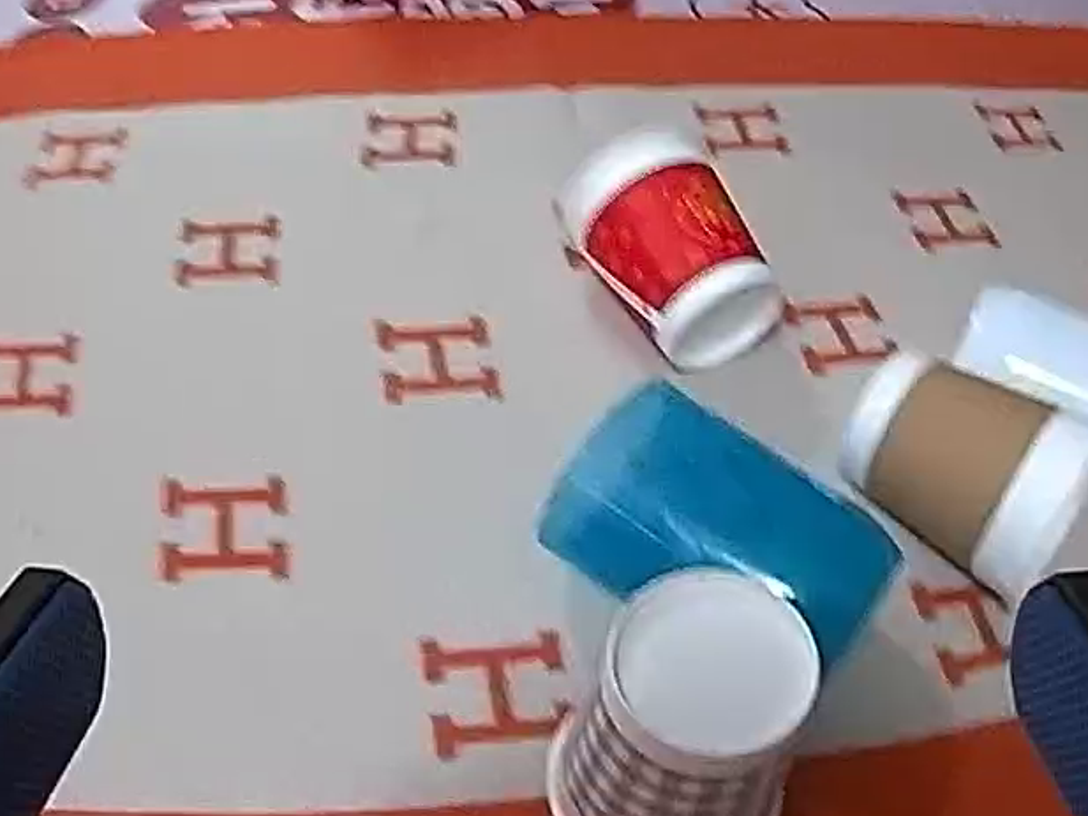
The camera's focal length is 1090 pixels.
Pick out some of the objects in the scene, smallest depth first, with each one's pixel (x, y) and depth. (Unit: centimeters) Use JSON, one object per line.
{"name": "blue cup", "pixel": [662, 483], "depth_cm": 32.1}
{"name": "red paper cup", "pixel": [649, 212], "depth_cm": 41.8}

